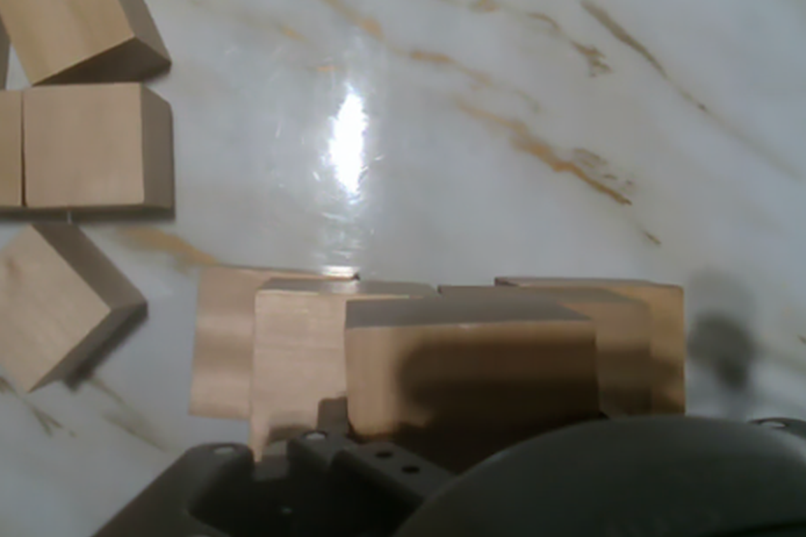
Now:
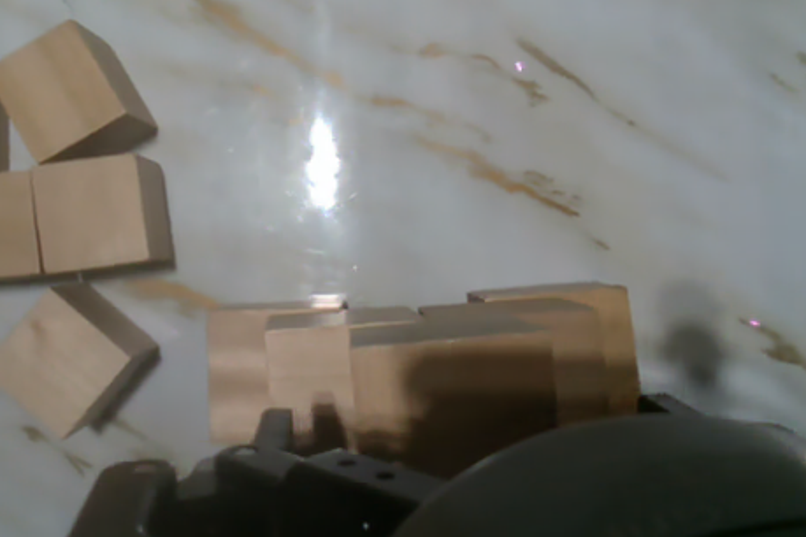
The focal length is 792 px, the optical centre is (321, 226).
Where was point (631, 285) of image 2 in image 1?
[685, 285]
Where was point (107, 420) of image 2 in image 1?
[83, 377]
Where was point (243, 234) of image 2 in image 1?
[253, 189]
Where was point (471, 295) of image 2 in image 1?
[500, 280]
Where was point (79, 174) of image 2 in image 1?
[76, 99]
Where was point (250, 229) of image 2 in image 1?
[261, 184]
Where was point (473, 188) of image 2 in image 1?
[514, 163]
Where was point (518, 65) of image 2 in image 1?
[581, 29]
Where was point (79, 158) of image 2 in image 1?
[79, 83]
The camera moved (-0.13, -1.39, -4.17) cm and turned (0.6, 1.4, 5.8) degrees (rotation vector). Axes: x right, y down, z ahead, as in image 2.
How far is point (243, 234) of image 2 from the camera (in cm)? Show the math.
Match in image 1: (253, 189)
Lens distortion: small
Corrected for the turn = (253, 189) rotated by (-0.6, -1.4, -5.8) degrees = (231, 205)
Parallax in y = 205 - 234 = -29 px
Pixels from centre = 205 - 226 = -21 px
Depth = (focal length · move down - pixels from centre · move ahead) / parallax = (792 · (-1.39) - (-21) · (-4.17)) / (-29) = (-1100.88 - 87.57) / (-29) = -1188.45 / (-29) = 41.0 cm
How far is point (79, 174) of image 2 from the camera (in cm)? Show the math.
Match in image 1: (76, 99)
Lens distortion: small
Corrected for the turn = (76, 99) rotated by (-0.6, -1.4, -5.8) degrees = (44, 133)
Parallax in y = 133 - 174 = -41 px
Pixels from centre = 133 - 226 = -93 px
Depth = (focal length · move down - pixels from centre · move ahead) / parallax = (792 · (-1.39) - (-93) · (-4.17)) / (-41) = (-1100.88 - 387.81) / (-41) = -1488.69 / (-41) = 36.3 cm
